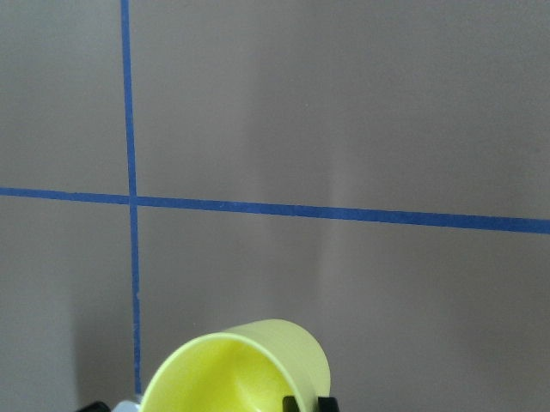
Depth of pixel (341,228) from the viewer?
roughly 33.3 cm

Say the depth of pixel (302,186).
roughly 34.3 cm

How far from pixel (535,108) is pixel (113,338)?
roughly 46.1 cm

I'd like to know how much farther pixel (113,338) is than pixel (228,161) from where the camera is.
roughly 8.2 cm

